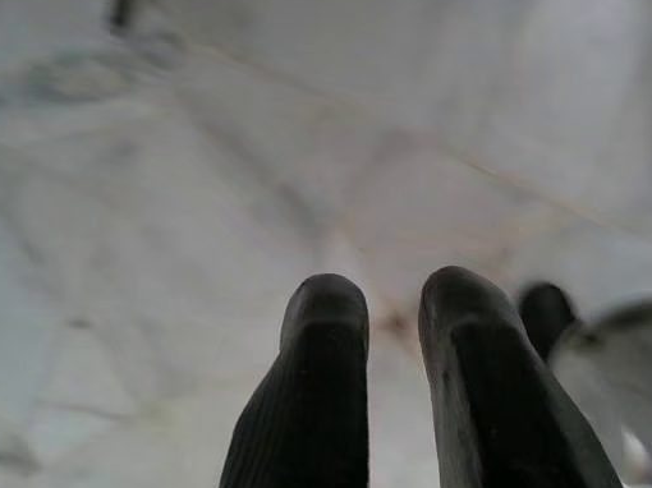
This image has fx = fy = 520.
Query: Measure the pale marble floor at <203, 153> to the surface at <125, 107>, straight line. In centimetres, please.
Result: 14.8 cm.
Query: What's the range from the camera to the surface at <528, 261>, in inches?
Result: 24.0 in.
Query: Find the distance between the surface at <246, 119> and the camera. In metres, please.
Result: 0.759 m.
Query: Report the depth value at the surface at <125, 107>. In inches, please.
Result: 31.9 in.
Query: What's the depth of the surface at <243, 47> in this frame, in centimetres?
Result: 78.1 cm.
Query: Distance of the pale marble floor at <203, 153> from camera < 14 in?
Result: No.
